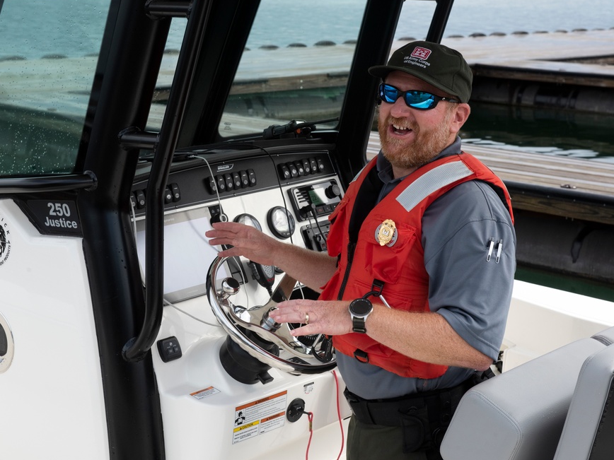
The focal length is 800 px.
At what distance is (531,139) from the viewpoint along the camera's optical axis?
11.7m

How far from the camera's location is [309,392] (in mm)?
2378

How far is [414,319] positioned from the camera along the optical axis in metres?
1.61

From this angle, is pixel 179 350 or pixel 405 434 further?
pixel 179 350

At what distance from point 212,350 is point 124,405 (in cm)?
30

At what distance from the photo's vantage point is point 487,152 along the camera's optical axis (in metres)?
7.82

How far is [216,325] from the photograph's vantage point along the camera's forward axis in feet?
7.85

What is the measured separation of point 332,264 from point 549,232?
460cm

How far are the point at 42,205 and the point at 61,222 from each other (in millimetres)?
79

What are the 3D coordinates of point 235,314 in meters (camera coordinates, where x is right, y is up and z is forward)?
(-0.18, -0.21, 2.02)

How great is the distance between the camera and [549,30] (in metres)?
26.8

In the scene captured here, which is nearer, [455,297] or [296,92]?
[455,297]

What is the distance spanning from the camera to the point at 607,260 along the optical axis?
607 centimetres

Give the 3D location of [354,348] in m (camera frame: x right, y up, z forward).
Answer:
(0.11, -0.27, 1.80)

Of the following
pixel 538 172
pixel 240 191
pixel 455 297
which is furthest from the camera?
pixel 538 172

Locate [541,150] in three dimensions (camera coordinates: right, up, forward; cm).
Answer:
(309, 104, 1047)

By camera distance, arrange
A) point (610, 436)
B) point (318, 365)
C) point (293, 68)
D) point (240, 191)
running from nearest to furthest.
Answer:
1. point (610, 436)
2. point (318, 365)
3. point (240, 191)
4. point (293, 68)

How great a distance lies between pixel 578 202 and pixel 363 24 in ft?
10.9

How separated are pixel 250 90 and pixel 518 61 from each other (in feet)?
38.1

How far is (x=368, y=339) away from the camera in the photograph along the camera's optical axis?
177cm

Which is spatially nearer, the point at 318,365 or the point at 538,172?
the point at 318,365

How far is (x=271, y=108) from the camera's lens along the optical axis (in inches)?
121

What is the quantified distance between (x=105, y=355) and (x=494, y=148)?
6.54m
